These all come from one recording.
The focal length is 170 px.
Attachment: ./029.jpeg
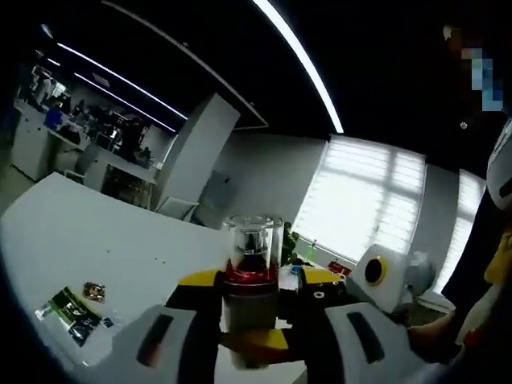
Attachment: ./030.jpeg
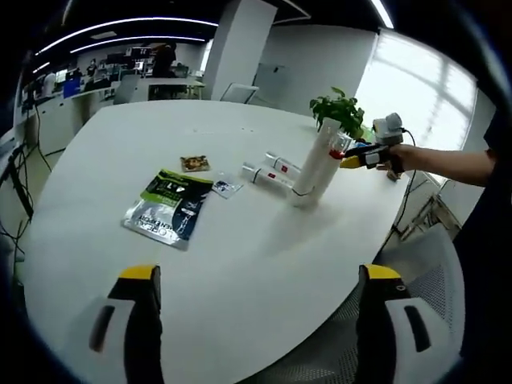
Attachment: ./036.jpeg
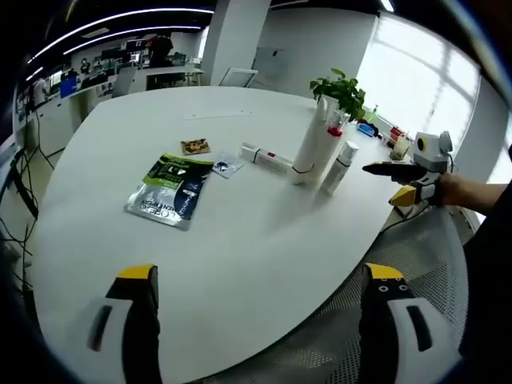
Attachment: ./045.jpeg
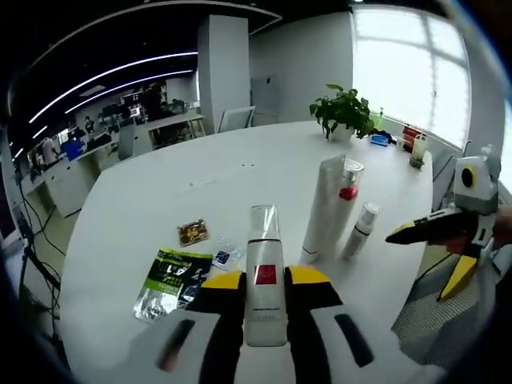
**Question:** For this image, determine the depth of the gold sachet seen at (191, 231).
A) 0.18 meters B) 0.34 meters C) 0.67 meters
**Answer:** B) 0.34 meters

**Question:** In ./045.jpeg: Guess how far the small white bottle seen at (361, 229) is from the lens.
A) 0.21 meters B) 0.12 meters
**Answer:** A) 0.21 meters

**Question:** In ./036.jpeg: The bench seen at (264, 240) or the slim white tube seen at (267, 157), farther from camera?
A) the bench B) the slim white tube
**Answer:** B) the slim white tube

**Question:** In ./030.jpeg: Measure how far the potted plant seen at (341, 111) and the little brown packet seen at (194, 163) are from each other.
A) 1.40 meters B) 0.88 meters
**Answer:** B) 0.88 meters

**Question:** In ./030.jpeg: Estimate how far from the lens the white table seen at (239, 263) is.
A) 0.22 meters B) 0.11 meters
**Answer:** A) 0.22 meters

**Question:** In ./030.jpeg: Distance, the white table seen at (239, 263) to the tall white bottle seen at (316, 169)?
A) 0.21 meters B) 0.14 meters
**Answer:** A) 0.21 meters

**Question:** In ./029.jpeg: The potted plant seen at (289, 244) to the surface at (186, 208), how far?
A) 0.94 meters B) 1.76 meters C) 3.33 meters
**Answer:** A) 0.94 meters

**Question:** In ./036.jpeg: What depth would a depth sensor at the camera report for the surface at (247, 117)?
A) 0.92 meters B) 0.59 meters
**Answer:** B) 0.59 meters

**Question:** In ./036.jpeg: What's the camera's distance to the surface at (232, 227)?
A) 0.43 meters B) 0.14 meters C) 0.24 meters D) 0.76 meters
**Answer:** C) 0.24 meters

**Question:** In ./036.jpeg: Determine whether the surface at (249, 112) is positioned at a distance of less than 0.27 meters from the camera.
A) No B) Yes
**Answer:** A) No

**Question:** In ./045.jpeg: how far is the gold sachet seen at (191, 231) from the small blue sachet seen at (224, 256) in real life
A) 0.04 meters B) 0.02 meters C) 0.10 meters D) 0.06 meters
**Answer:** C) 0.10 meters

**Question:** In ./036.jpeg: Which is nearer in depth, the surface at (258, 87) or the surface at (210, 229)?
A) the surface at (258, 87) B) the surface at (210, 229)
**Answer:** B) the surface at (210, 229)

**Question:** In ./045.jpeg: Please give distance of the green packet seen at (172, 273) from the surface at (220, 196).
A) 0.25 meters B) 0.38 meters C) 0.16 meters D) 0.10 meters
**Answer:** A) 0.25 meters

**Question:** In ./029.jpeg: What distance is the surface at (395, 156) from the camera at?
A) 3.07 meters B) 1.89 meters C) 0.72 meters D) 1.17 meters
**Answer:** B) 1.89 meters

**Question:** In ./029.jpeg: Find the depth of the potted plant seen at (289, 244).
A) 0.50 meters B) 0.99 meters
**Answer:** B) 0.99 meters

